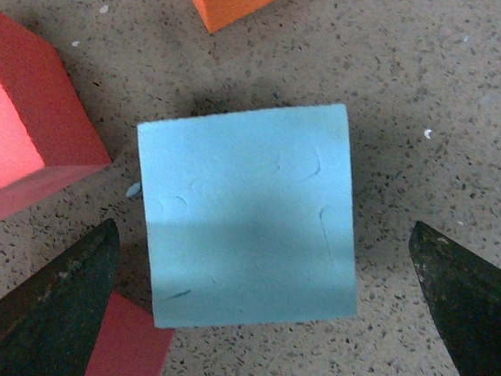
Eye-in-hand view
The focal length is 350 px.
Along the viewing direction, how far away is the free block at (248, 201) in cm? 9.6 cm
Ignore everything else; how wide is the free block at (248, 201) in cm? 5.6 cm
